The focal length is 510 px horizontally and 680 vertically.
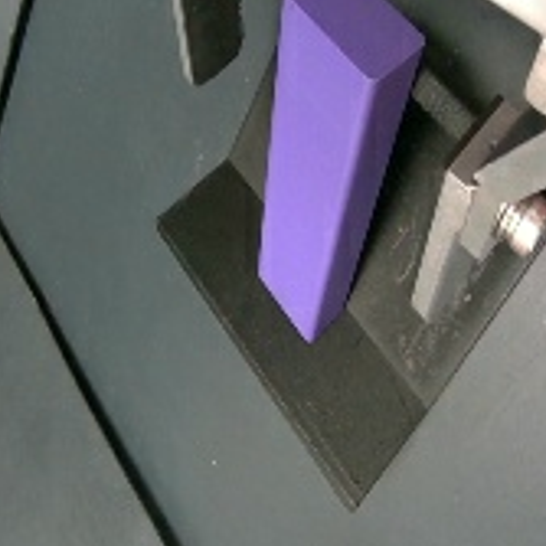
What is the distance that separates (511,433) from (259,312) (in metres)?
0.099

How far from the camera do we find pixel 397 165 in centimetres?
19.0

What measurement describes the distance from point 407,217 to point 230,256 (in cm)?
7.3

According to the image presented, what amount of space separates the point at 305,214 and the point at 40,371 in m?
0.224

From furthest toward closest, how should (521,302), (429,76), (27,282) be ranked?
(27,282), (521,302), (429,76)

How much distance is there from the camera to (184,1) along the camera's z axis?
0.480 ft

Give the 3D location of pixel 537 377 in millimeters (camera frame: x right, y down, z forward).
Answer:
(92, 27, 175)

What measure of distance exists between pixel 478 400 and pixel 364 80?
0.113 metres

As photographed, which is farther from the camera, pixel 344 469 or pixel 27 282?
pixel 27 282

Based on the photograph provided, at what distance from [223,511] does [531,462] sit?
15.0 centimetres

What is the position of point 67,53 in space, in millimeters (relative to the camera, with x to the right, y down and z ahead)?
(-122, -98, 303)

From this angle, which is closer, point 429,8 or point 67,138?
point 429,8

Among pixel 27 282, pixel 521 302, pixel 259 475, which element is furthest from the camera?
pixel 27 282

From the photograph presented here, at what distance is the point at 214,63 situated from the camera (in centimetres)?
16.7

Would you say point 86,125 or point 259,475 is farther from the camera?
point 86,125

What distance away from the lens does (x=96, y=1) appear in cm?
28.5

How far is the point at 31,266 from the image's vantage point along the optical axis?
0.344 metres

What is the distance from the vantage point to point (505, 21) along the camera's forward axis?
171mm

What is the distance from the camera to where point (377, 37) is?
121mm

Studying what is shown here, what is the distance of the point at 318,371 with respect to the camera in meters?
0.197

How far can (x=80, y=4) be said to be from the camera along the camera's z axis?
0.293 meters

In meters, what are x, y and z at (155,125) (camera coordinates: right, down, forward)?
(-0.061, -0.058, 0.267)

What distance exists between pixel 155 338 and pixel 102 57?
4.79 inches
